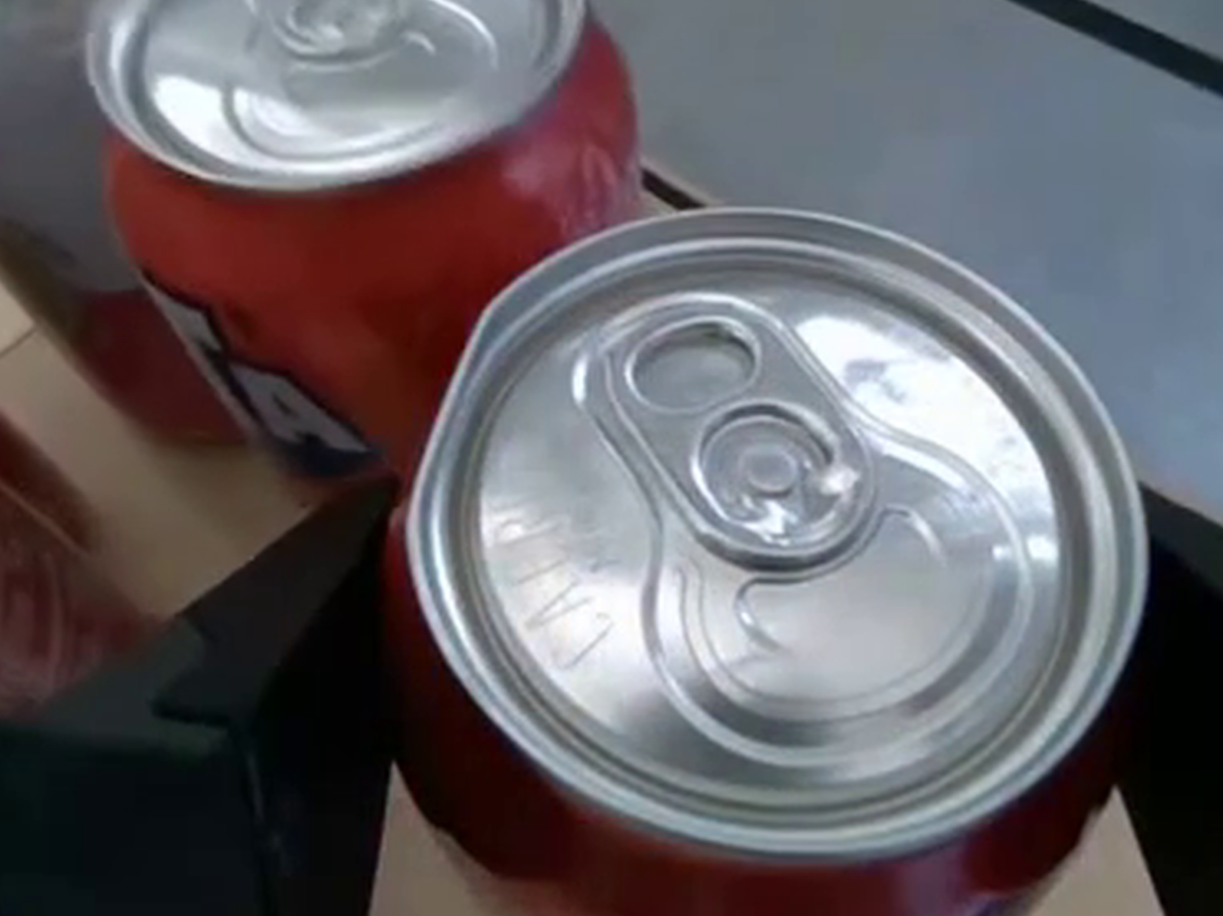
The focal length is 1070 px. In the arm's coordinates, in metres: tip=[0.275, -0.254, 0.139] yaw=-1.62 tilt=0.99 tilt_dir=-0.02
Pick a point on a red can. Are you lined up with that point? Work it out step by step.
Red can: pixel (763, 561)
Where the gripper would land if lowered vertically: (726, 544)
Offset right in the picture ≈ 0.001 m
Offset up in the picture ≈ -0.015 m
Picture right, in the arm's axes = (cos(yaw), sin(yaw)) = (cos(-1.62), sin(-1.62)) = (-0.049, -0.999)
Picture up, in the arm's axes = (-sin(yaw), cos(yaw)) = (0.999, -0.049)
Move = offset right × picture right + offset up × picture up = 0.001 × (-0.049, -0.999) + (-0.015) × (0.999, -0.049) = (-0.015, 0.000) m
Goal = tip + move = (0.275, -0.254) + (-0.015, 0.000) = (0.260, -0.254) m
Distance to move = √((-0.015)² + 0.000²) = 0.015 m
Lined up (within 0.02 m)? 0.015 < 0.02, so yes
